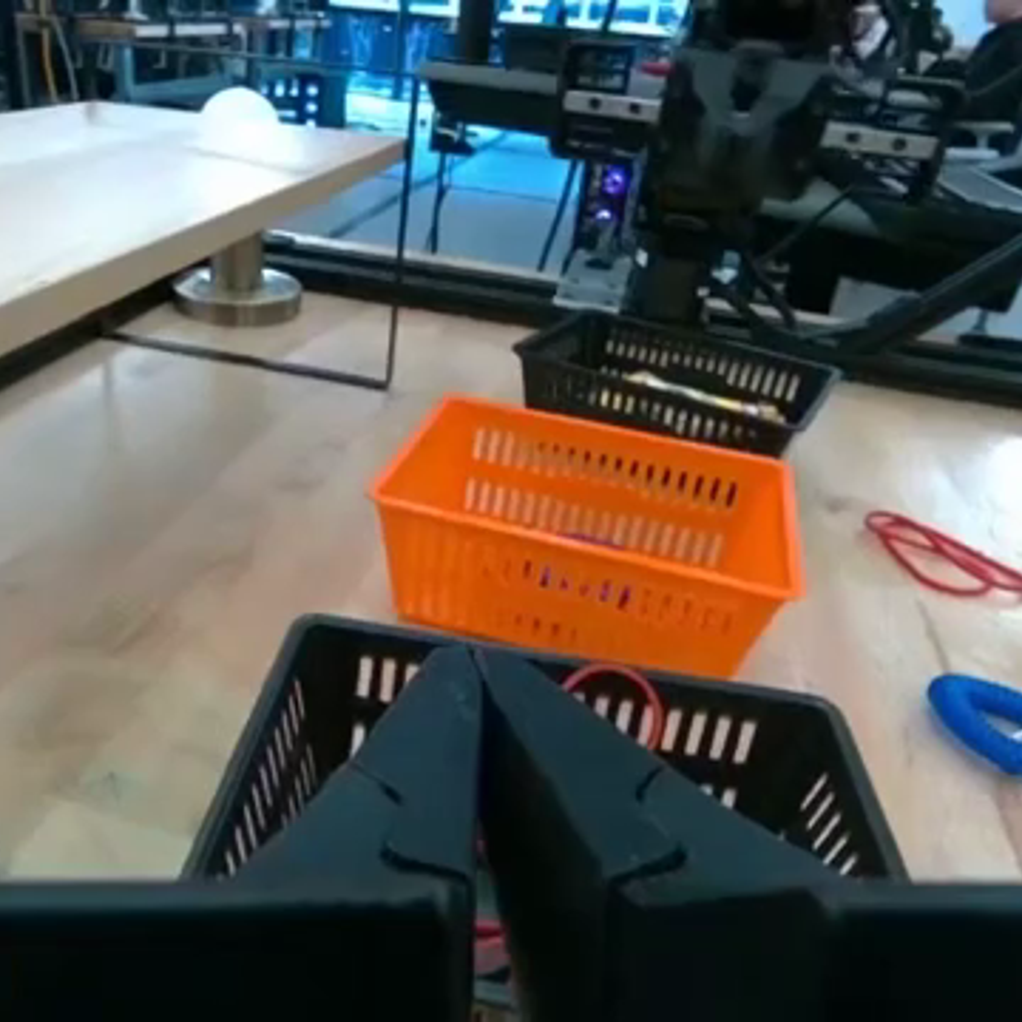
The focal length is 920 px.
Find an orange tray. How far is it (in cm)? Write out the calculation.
Location: (549, 577)
Endpoints: (369, 495), (803, 583)
Span in the image = √((803 − 369)² + (583 − 495)²) = 443 px
True span ≈ 15.2 cm
Depth = focal length × true span ÷ span in the image = 920 × 15.2 ÷ 443 = 31.6 cm
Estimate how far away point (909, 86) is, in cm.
42.7
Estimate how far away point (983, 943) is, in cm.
3.5
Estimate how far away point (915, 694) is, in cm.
35.4
